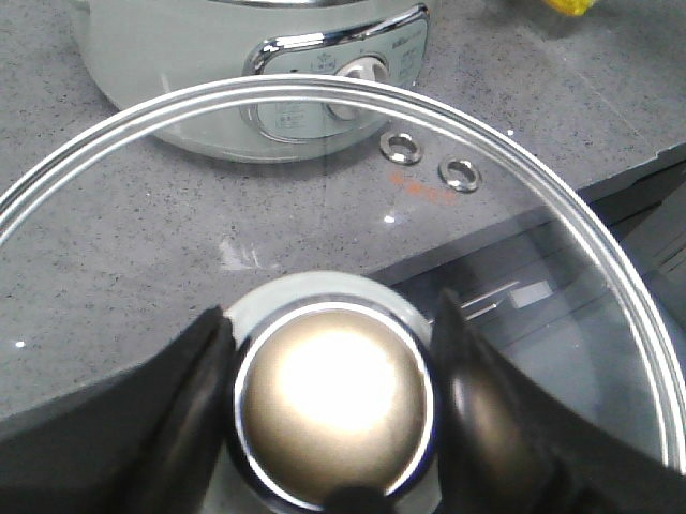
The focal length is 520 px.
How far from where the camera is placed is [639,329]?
0.18 m

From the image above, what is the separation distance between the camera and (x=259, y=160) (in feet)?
1.12

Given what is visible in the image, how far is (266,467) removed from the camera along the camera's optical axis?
3.86 inches

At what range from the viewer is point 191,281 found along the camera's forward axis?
31.5cm

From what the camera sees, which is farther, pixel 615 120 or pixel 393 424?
pixel 615 120

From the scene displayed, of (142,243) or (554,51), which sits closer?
(142,243)

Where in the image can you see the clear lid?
(536, 214)

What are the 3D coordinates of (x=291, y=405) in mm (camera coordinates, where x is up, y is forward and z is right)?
(-34, 103, -10)

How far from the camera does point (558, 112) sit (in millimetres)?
443

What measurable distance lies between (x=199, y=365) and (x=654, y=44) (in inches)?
22.60

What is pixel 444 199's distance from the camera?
37.4 centimetres

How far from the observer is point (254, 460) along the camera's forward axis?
0.323 ft

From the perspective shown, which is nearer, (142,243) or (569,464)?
(569,464)

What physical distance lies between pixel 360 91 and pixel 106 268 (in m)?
0.20

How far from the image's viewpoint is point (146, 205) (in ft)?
1.11

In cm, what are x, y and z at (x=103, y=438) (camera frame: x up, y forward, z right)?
(-2.7, 6.9, -3.1)

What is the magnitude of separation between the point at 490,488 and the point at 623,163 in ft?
1.32

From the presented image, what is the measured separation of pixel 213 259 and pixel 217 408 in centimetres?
23.2
